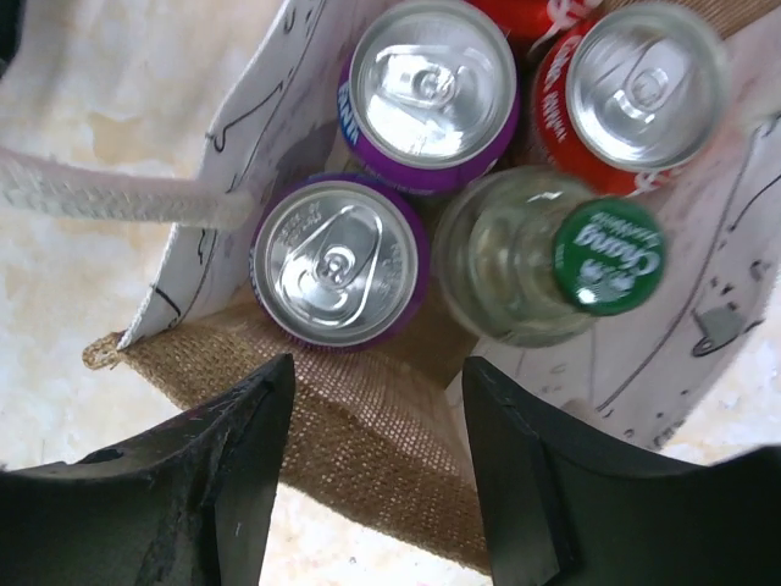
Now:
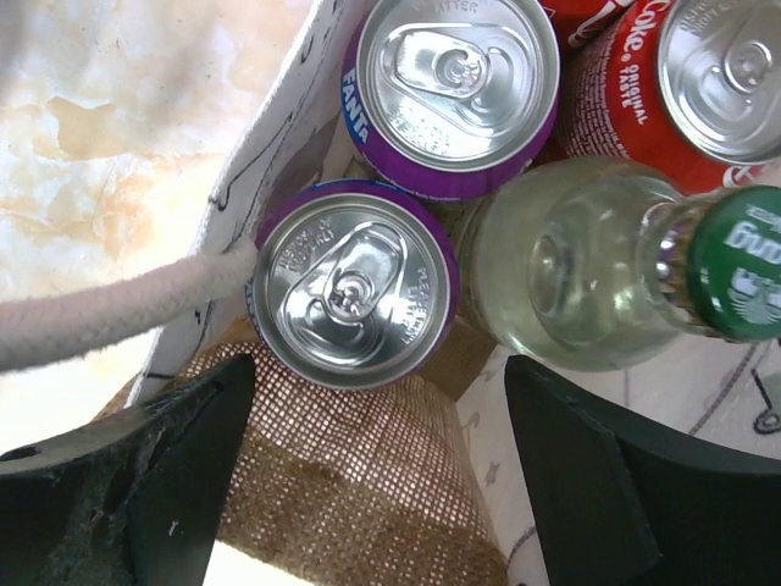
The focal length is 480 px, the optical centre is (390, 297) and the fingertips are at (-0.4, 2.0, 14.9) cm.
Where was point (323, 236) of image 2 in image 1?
[313, 218]
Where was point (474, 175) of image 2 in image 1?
[445, 171]
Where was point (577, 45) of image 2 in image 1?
[534, 61]
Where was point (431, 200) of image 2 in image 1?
[410, 193]
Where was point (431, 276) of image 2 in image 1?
[402, 252]
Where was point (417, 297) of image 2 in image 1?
[391, 269]
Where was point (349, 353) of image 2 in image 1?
[334, 316]
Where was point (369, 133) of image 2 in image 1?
[358, 135]
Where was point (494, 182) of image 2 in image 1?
[463, 178]
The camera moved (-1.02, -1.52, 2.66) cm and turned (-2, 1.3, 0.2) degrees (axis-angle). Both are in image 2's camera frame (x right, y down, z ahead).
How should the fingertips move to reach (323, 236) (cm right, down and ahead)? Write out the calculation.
Match in image 1: (313, 218)
Lens distortion: small
With the camera's turn undone = (313, 218) rotated by (2, -1.3, -0.2) degrees = (301, 201)
Shift in y = 201 − 236 = -35 px
Pixels from centre = 201 − 297 = -96 px
Depth = (focal length × move down − pixels from centre × move ahead) / shift = (480 × (-1.52) − (-96) × 2.66) / (-35) = (-729.6 − (-255.36)) / (-35) = -474.24 / (-35) = 13.5 cm
Right of the camera = (x − centre x) × depth / focal length = (323 − 390) × 13.5 / 480 = -1.9 cm
Down from the camera = (y − centre y) × depth / focal length = (236 − 297) × 13.5 / 480 = -1.7 cm
Offset = (right, down, depth) − fingertips = (-1.9, -1.7, 13.5) − (-0.4, 2.0, 14.9) = (-1.5, -3.7, -1.4) cm
Between the fingers? no
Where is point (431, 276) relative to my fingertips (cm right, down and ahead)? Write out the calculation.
Match in image 1: (402, 252)
Lens distortion: small
With the camera's turn undone = (402, 252) rotated by (2, -1.3, -0.2) degrees = (391, 235)
Shift in y = 235 − 276 = -41 px
Pixels from centre = 235 − 297 = -62 px
Depth = (focal length × move down − pixels from centre × move ahead) / shift = (480 × (-1.52) − (-62) × 2.66) / (-41) = (-729.6 − (-164.92)) / (-41) = -564.68 / (-41) = 13.8 cm
Right of the camera = (x − centre x) × depth / focal length = (431 − 390) × 13.8 / 480 = 1.2 cm
Down from the camera = (y − centre y) × depth / focal length = (276 − 297) × 13.8 / 480 = -0.6 cm
Offset = (right, down, depth) − fingertips = (1.2, -0.6, 13.8) − (-0.4, 2.0, 14.9) = (1.6, -2.6, -1.1) cm
Between the fingers? no
